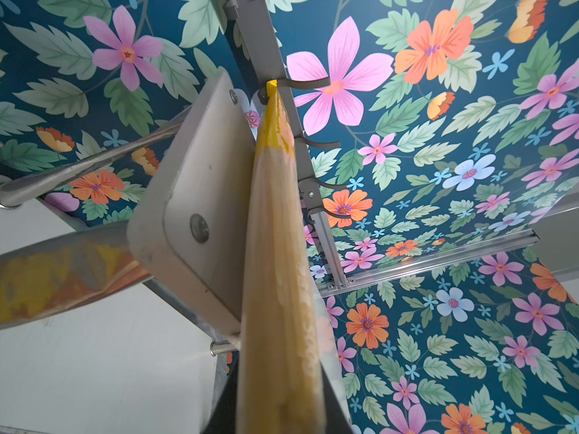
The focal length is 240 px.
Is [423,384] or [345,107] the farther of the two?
[423,384]

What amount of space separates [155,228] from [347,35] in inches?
11.27

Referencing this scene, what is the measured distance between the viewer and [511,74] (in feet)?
1.094

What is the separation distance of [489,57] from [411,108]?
0.317 feet

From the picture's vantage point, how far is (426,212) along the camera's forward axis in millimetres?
555

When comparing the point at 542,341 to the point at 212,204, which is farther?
the point at 542,341

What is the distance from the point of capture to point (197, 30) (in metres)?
0.248

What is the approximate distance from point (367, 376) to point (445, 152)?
0.577m

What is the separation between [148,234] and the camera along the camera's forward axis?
3.22 inches

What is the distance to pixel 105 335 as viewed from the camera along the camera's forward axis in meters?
0.337

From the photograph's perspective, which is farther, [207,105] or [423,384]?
[423,384]

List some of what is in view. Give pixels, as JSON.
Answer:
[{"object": "yellow spaghetti pack", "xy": [278, 319]}]

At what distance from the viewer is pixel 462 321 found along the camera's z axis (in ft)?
2.170

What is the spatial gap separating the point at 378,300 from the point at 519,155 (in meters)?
0.482

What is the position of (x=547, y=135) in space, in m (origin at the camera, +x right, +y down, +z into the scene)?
(0.435, -0.130, 0.423)

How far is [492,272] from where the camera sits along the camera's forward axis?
27.30 inches

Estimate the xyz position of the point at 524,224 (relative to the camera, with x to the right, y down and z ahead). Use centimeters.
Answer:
(62.9, 1.8, 66.8)

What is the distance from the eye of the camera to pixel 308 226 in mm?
556
